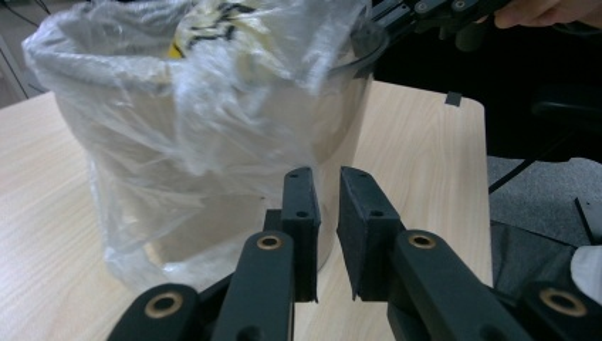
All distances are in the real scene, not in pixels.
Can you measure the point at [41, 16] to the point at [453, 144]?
Approximately 175.0 centimetres

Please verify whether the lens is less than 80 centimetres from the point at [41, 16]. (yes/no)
No

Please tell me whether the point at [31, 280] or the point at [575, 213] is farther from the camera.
The point at [575, 213]

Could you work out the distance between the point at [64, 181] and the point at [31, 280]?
Approximately 11.6 centimetres

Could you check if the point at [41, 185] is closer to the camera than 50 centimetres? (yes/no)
Yes

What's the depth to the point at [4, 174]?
Approximately 30.5 centimetres

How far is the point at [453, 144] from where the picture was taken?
Approximately 37.6 centimetres

